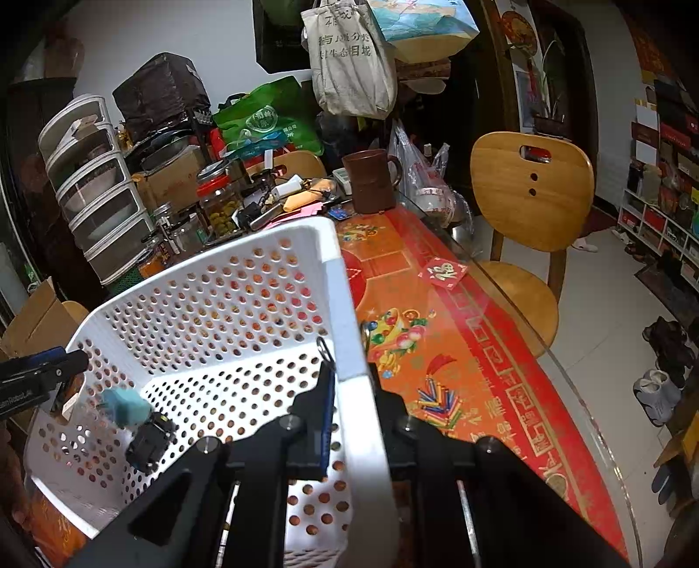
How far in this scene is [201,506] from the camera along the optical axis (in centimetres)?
4.5

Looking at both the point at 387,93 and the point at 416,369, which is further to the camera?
the point at 387,93

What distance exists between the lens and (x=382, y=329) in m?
0.268

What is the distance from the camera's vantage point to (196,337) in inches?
9.37

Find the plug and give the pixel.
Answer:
(124, 406)

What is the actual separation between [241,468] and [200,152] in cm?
113.5

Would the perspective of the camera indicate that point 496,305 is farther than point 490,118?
No

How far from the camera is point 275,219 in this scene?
537 millimetres

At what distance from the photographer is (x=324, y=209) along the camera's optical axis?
0.540 m

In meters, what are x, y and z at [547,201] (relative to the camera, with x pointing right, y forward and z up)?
(0.585, 0.579, 0.286)

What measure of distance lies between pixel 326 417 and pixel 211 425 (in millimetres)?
180

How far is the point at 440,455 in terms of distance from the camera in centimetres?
6.5

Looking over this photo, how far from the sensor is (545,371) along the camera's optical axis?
0.178 m

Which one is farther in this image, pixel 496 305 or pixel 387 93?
pixel 387 93

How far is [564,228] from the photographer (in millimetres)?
561

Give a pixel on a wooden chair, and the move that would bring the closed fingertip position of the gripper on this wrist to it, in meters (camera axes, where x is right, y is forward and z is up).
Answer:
[529, 209], offset (0.553, 0.511, 0.309)

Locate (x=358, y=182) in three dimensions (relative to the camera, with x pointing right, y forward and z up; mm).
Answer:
(23, 475, 222)

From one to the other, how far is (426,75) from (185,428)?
942mm

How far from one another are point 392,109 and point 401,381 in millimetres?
722
